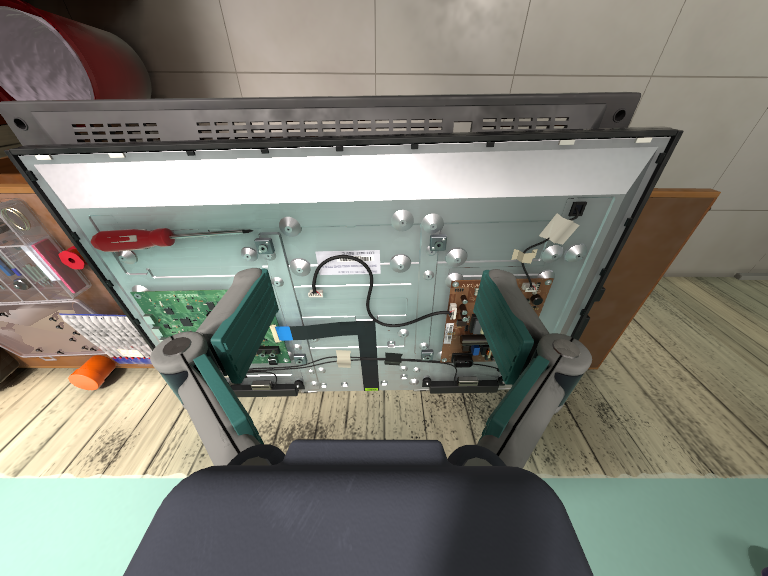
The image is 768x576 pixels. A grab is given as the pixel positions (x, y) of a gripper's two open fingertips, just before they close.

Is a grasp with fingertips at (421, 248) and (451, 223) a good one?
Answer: No

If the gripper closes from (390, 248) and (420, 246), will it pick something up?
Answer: No

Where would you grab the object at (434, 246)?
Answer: [[417, 239], [454, 233]]

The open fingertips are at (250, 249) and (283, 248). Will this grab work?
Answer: Yes

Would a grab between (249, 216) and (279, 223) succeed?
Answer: No

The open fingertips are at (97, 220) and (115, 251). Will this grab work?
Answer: No

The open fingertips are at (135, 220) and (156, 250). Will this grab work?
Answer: Yes

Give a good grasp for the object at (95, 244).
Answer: [[147, 208], [171, 257]]

